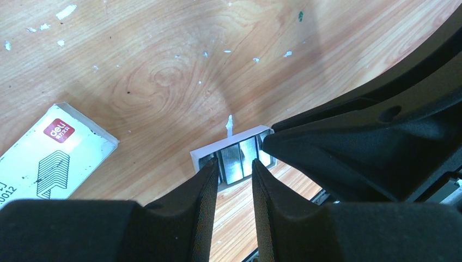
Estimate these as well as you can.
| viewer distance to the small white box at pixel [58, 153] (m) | 0.101 |
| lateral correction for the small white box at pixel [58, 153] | left |
